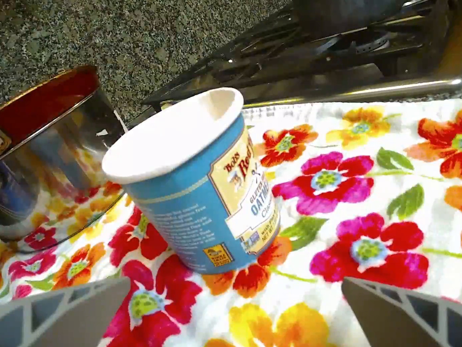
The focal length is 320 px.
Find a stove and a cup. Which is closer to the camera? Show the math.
Stove: at (411, 52), depth ≈ 27.4 cm
Cup: at (188, 165), depth ≈ 14.6 cm
Compare the depths: 14.6 < 27.4
Answer: cup
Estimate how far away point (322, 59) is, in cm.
39.0
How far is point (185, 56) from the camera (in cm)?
72.9
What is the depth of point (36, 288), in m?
0.257
